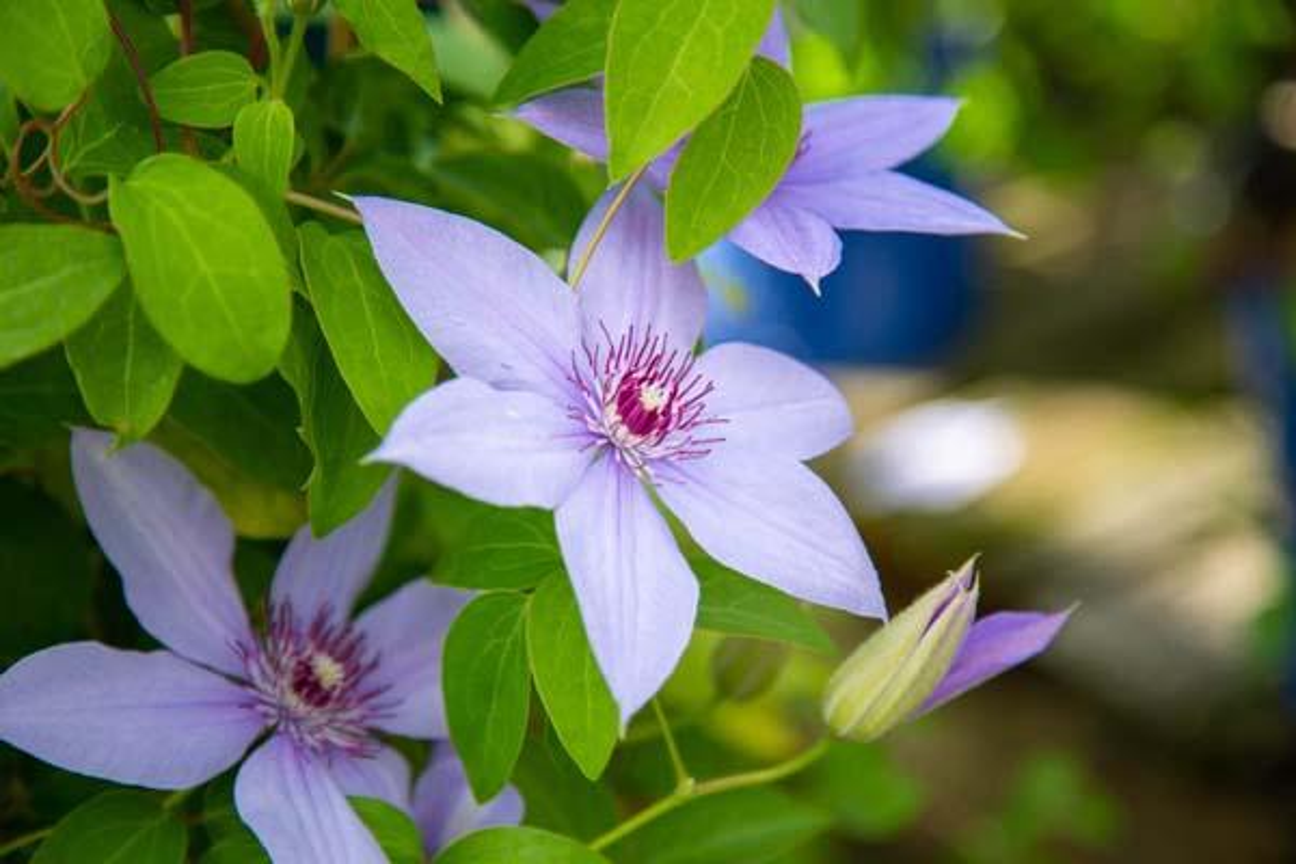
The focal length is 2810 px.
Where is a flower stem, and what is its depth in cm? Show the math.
Position in the image: (711, 789)
Edge pixels: (590, 843), (828, 746)
Size in the image = sqrt((828 - 590)^2 + (843 - 746)^2) = 257 px
Real size ≈ 5.8 cm
Depth = focal length * real size / size in the image = 2810 * 5.8 / 257 = 63.4 cm
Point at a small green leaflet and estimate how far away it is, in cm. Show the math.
Position in the image: (204, 264)
Edge pixels: (147, 160), (264, 374)
Size in the image = sqrt((264 - 147)^2 + (374 - 160)^2) = 244 px
Real size ≈ 4.6 cm
Depth = focal length * real size / size in the image = 2810 * 4.6 / 244 = 53.0 cm
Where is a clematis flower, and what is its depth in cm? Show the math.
Position in the image: (618, 424)
Edge pixels: (355, 199), (882, 614)
Size in the image = sqrt((882 - 355)^2 + (614 - 199)^2) = 671 px
Real size ≈ 13.7 cm
Depth = focal length * real size / size in the image = 2810 * 13.7 / 671 = 57.4 cm
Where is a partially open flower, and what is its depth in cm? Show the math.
Position in the image: (932, 657)
Edge pixels: (824, 713), (1068, 612)
Size in the image = sqrt((1068 - 824)^2 + (713 - 612)^2) = 264 px
Real size ≈ 5.8 cm
Depth = focal length * real size / size in the image = 2810 * 5.8 / 264 = 61.7 cm
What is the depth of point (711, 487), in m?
0.59
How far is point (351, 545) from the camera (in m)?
0.64
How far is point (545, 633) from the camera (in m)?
0.56
